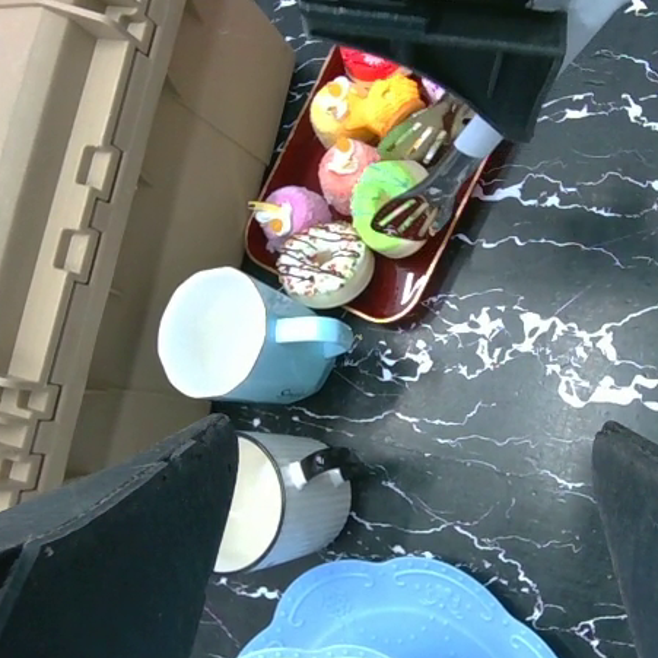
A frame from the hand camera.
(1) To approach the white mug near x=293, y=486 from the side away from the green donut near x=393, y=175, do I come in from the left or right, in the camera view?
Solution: Left.
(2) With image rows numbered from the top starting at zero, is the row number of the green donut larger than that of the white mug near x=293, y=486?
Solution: No.
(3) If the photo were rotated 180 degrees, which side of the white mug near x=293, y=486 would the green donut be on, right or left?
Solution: Left.
